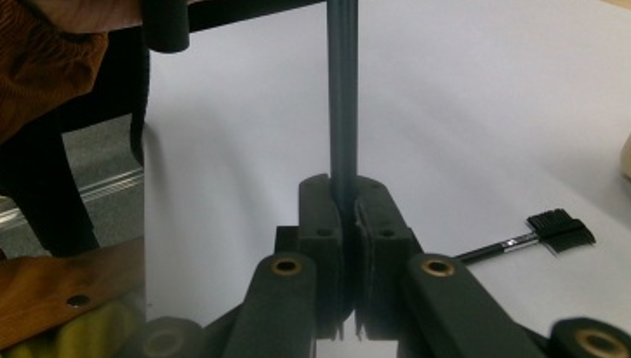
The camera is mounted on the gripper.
Q: Compare the depth of the surface at (58, 353) and the surface at (148, 188). Which is farther?
A: The surface at (148, 188).
Q: Give me the range from the camera to the surface at (414, 25).
A: 434 millimeters.
Q: Looking at this photo, is the surface at (112, 214) farther from the camera than the surface at (381, 197)?
A: Yes.
Q: Estimate the distance from the camera to the surface at (334, 303).
A: 78 millimeters.
Q: What's the 3D distance the surface at (381, 197) to the surface at (58, 353)?
A: 250 millimeters.
Q: So how far away from us is the surface at (129, 254) in this picture?
A: 351 millimeters.
